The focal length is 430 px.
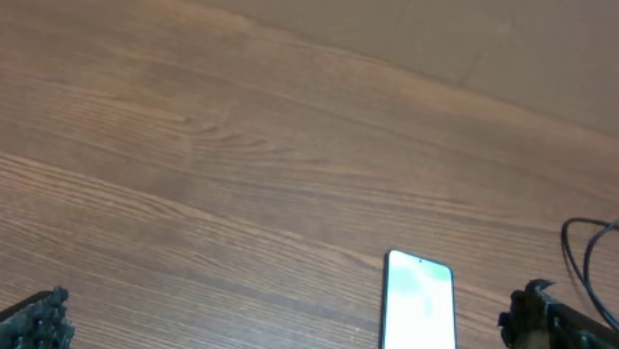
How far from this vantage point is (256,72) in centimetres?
60.8

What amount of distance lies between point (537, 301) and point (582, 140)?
2.522ft

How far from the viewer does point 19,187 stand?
0.40m

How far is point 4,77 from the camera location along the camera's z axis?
47.2 centimetres

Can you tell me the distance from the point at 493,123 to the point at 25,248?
2.134 ft

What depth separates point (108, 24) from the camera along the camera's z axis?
0.58 m

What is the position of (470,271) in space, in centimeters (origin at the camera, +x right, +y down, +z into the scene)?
(18.1, 10.9, 50.7)

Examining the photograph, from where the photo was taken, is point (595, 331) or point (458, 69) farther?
point (458, 69)

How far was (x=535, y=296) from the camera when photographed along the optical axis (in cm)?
9.1

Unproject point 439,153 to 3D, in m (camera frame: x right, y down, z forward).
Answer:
(0.179, -0.029, 0.616)

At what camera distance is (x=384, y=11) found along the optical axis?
662mm

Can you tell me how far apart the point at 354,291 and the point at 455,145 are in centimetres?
30.0

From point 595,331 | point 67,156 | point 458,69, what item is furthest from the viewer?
point 458,69

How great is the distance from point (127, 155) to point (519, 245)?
0.48 m

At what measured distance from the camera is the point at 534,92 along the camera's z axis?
739 millimetres

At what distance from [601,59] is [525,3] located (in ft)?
0.53

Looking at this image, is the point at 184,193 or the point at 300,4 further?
the point at 300,4

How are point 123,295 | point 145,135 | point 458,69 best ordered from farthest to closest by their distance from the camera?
1. point 458,69
2. point 145,135
3. point 123,295

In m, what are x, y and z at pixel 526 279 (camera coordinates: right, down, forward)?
(0.251, 0.121, 0.525)

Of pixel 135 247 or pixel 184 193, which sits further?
pixel 184 193

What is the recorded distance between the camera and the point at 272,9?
0.68 metres

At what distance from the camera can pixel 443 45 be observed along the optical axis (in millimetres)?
693

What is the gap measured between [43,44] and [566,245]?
71.7 centimetres
